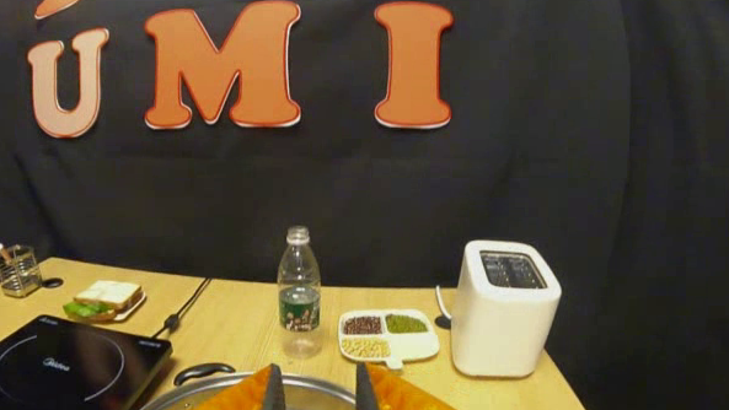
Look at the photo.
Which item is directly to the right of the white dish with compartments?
The white toaster
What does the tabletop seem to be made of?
The tabletop seems to be made of light-coloured wood.
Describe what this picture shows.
A wooden table in front of a black curtain with orange letters holds a black cooktop, a sandwich, a clear bottle, a divided white dish of beans and grains, a white toaster and a pot lid, with a gripper at the bottom edge.
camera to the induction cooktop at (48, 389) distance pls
12 inches
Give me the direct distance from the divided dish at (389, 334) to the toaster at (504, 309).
8 inches
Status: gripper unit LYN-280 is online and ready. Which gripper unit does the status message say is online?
The status message says unit LYN-280 is online.
